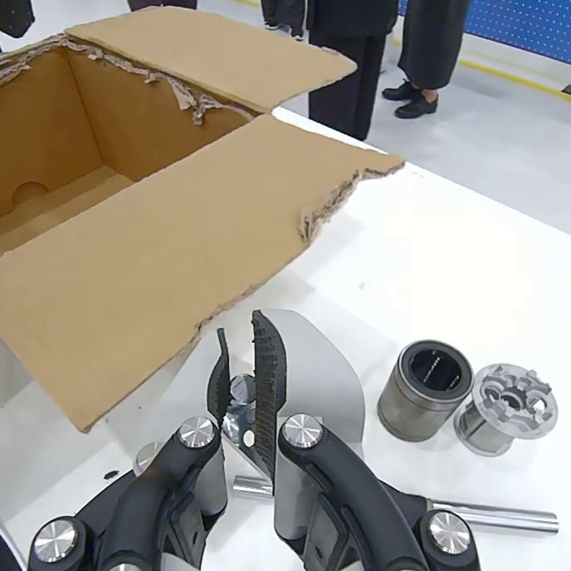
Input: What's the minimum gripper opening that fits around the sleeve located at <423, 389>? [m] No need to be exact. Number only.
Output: 0.05
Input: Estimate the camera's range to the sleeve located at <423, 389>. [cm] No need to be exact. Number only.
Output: 26
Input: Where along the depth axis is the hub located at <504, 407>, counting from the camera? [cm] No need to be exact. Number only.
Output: 26
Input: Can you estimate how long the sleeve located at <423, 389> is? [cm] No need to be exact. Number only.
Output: 8
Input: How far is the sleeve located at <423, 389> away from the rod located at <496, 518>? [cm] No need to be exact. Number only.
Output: 11
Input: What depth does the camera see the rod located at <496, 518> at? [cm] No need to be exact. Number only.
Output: 26
